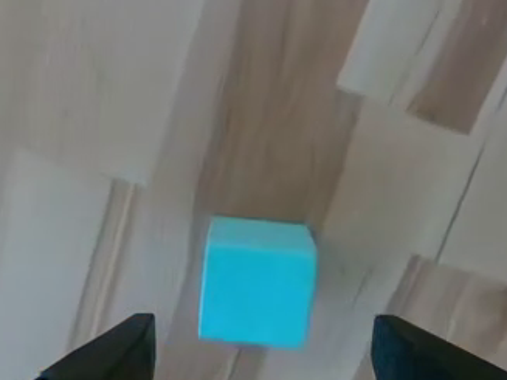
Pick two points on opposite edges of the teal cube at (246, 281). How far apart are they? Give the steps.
Real size ≈ 3.0 cm
Edges: (202, 276), (314, 289)
Size in pixels = √((314 - 202)² + (289 - 276)²) = 113 px
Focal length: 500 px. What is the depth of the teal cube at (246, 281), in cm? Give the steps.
Distance from the camera = focal length × real size / size in pixels = 500 × 3.0 / 113 = 13.3 cm
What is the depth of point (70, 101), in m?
0.153
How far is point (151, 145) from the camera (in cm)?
15.6
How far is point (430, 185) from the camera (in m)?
0.159
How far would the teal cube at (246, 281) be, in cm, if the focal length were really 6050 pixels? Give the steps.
Distance from the camera = focal length × real size / size in pixels = 6050 × 3.0 / 113 = 160.6 cm
